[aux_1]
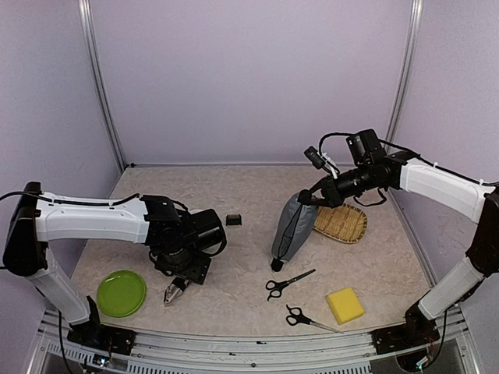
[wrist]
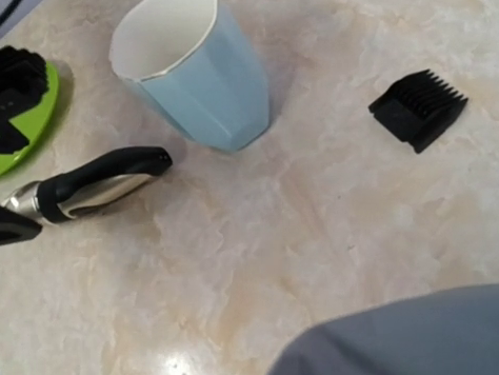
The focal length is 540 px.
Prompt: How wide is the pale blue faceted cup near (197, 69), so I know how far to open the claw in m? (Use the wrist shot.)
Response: Side to side, the width of the pale blue faceted cup near (197, 69) is about 0.073 m.

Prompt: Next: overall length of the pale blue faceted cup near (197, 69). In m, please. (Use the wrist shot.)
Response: At full length, the pale blue faceted cup near (197, 69) measures close to 0.127 m.

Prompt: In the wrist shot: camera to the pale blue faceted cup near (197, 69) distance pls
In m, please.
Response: The pale blue faceted cup near (197, 69) has a depth from the camera of 0.314 m.

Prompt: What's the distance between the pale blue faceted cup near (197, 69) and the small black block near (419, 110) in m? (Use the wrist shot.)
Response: The 3D distance between the pale blue faceted cup near (197, 69) and the small black block near (419, 110) comes to 0.145 m.

